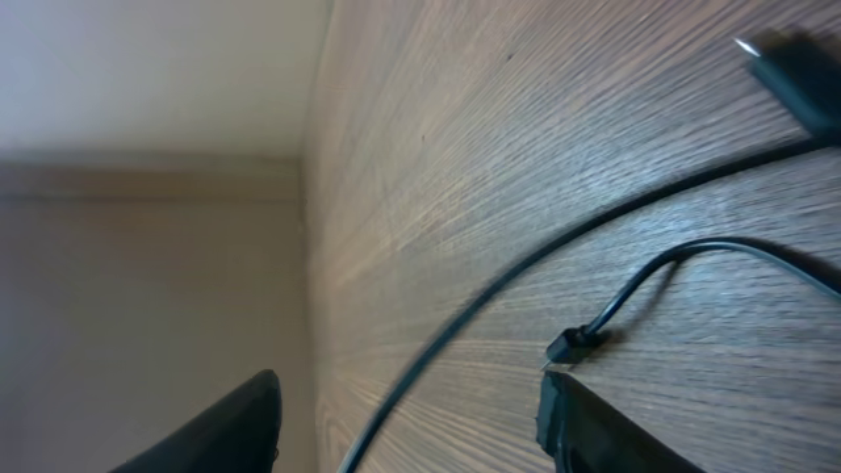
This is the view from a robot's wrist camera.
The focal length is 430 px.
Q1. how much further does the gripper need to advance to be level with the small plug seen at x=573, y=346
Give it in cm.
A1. The axial distance from the jaws to the small plug seen at x=573, y=346 is 5.7 cm.

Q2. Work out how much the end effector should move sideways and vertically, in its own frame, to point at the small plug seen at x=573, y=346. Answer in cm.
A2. Aligning the claw with the small plug seen at x=573, y=346 in gripper coordinates takes 5.9 cm right and 3.4 cm down.

